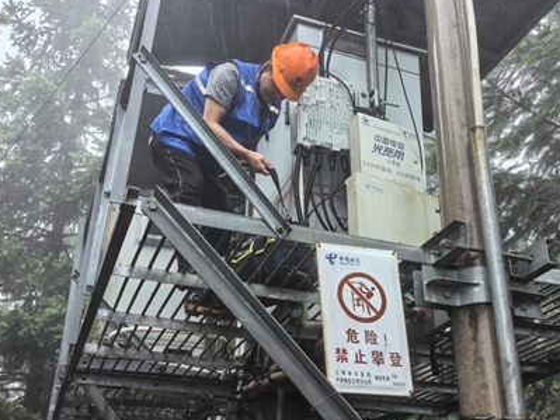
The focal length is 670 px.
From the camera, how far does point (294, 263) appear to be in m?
3.95

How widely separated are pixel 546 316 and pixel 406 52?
270cm

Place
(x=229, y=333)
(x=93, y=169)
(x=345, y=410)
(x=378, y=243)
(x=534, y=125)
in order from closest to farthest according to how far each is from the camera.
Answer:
(x=345, y=410) → (x=378, y=243) → (x=229, y=333) → (x=534, y=125) → (x=93, y=169)

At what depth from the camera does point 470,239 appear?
128 inches

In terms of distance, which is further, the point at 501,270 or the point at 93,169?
the point at 93,169

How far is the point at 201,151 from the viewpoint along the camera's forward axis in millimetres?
4274

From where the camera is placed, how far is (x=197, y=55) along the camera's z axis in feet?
25.6

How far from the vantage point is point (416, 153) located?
460cm

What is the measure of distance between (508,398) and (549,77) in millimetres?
8452

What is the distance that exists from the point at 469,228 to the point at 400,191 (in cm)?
102

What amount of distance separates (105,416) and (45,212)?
42.5 feet

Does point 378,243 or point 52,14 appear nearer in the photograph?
point 378,243

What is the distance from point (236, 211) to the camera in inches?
218

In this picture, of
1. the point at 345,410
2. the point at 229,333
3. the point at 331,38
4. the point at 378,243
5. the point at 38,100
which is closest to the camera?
the point at 345,410

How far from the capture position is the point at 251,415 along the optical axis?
5.16 metres

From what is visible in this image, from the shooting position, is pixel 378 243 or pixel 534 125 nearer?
pixel 378 243

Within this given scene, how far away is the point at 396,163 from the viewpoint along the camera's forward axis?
14.5 feet

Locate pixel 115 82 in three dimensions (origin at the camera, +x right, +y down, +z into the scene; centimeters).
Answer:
(-614, -479, 2592)

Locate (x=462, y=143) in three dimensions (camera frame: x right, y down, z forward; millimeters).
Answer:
(955, -345, 3479)

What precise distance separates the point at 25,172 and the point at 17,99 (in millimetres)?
2316

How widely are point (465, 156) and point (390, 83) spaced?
7.32ft

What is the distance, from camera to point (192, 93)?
444 centimetres

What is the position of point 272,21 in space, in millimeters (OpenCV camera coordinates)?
(-66, -1968, 7142)
